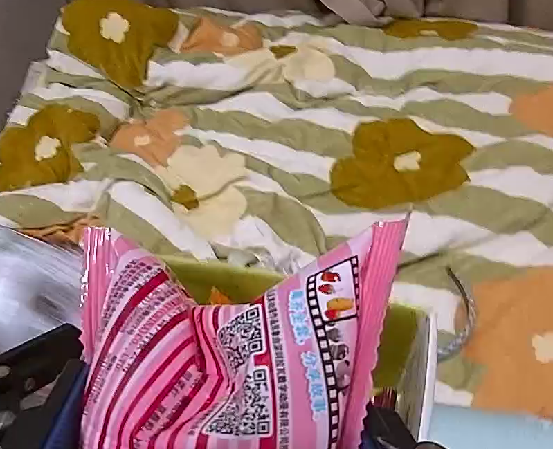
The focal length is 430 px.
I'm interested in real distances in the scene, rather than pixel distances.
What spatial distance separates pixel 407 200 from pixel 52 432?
1.975 ft

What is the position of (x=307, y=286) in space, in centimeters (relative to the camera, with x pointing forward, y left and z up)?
(9.6, -0.7, -1.4)

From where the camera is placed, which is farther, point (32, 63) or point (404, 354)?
point (32, 63)

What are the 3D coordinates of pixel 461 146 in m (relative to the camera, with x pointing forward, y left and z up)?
(0.655, -0.312, 0.132)

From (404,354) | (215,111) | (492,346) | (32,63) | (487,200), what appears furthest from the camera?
(32,63)

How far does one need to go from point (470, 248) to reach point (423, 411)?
1.402 ft

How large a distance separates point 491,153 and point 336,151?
0.879 feet

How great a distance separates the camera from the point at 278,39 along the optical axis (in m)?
0.961

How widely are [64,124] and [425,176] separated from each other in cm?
74.1

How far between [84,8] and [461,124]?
86.1 centimetres

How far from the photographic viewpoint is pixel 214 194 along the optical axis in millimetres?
704

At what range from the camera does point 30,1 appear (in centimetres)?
100.1

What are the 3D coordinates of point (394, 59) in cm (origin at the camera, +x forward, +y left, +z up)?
(83.6, -26.1, 35.0)

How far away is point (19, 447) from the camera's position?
0.064 meters

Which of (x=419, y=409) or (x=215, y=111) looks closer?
(x=419, y=409)

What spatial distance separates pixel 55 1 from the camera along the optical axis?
3.544ft

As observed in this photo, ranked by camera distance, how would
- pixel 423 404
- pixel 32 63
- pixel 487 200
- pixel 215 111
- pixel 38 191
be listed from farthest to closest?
pixel 32 63, pixel 215 111, pixel 38 191, pixel 487 200, pixel 423 404

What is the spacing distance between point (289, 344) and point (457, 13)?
1.163 meters

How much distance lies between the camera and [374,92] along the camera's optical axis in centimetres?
81.0

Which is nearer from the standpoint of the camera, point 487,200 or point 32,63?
point 487,200

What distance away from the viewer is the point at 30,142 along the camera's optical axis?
823 mm

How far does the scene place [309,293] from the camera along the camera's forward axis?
9.5 centimetres

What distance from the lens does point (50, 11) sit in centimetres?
106.5
